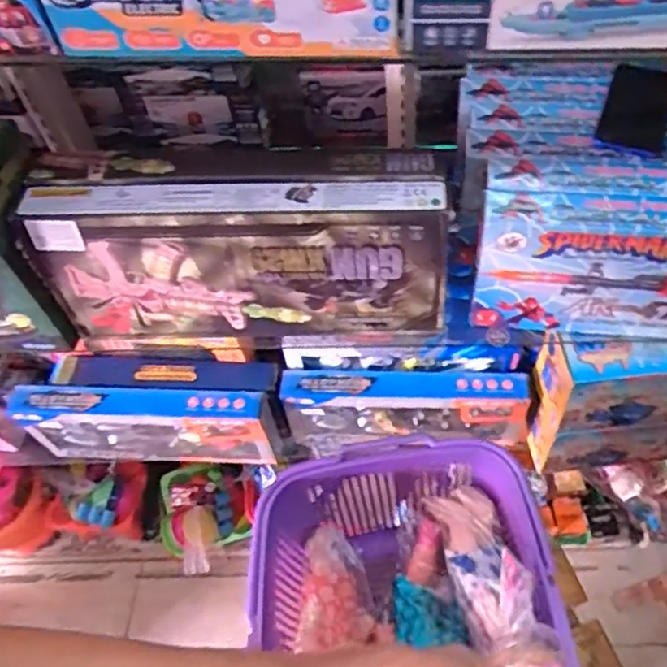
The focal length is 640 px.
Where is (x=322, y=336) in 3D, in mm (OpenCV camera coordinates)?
(-12, 2, 811)

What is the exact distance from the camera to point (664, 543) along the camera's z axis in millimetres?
1366

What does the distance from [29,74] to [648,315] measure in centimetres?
87.6

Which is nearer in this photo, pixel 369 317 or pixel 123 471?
pixel 369 317

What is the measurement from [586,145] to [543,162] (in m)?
0.06

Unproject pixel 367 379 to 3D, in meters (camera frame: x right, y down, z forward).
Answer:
(0.052, 0.065, 0.939)

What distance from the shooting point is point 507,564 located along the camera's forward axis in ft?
2.03

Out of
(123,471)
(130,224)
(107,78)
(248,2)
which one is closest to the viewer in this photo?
(248,2)

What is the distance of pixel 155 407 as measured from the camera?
3.098 ft

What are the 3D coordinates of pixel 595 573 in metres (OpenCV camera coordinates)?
(0.577, 0.525, 1.400)

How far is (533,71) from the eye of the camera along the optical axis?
0.75m

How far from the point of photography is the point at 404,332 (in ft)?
2.60

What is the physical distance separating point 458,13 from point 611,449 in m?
0.72

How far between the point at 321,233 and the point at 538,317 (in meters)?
0.29

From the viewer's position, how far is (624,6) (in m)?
0.42

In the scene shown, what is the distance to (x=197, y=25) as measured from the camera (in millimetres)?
451

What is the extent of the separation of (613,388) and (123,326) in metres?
0.61

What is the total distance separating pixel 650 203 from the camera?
2.063ft

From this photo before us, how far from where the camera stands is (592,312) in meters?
0.74

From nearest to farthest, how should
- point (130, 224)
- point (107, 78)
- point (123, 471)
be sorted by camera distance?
point (130, 224), point (107, 78), point (123, 471)

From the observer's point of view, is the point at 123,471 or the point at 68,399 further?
the point at 123,471

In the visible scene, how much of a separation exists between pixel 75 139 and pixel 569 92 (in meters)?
0.73

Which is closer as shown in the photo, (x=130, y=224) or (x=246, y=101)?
(x=130, y=224)
